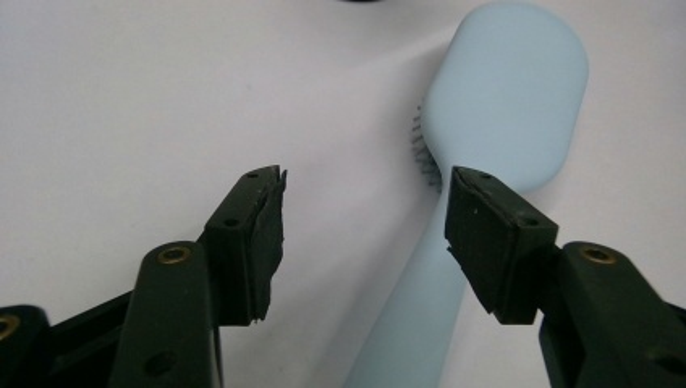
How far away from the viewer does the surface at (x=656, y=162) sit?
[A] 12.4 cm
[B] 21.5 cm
[B]
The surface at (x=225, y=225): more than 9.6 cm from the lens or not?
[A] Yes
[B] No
[B]
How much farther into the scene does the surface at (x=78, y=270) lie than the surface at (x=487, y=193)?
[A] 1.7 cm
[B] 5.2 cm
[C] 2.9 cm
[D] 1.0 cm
[B]
